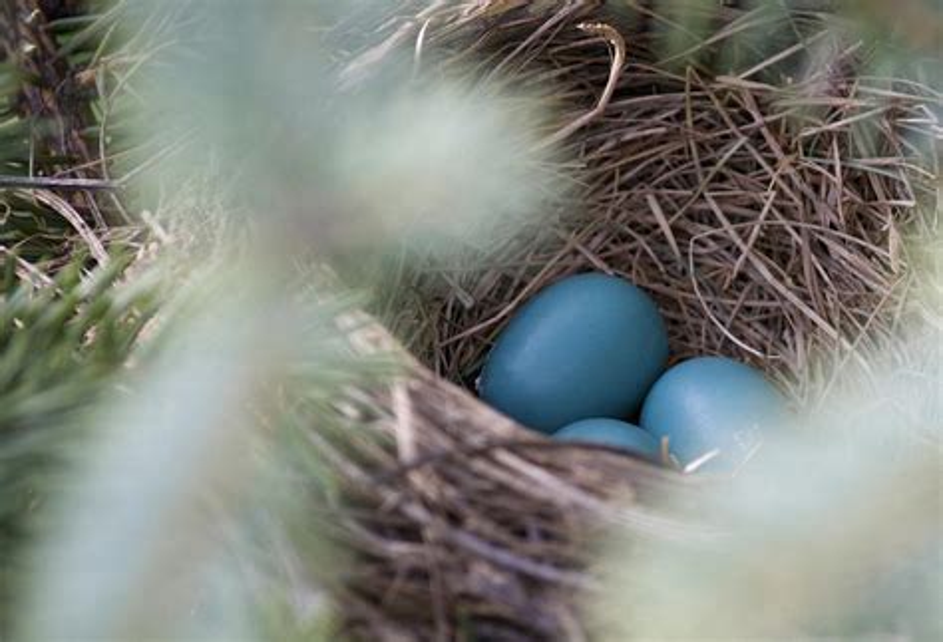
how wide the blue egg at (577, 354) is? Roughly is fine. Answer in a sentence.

The blue egg at (577, 354) is approximately 2cm in width.

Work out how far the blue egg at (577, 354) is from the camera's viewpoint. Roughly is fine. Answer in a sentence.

Looking through the camera, the blue egg at (577, 354) is about 25cm away.

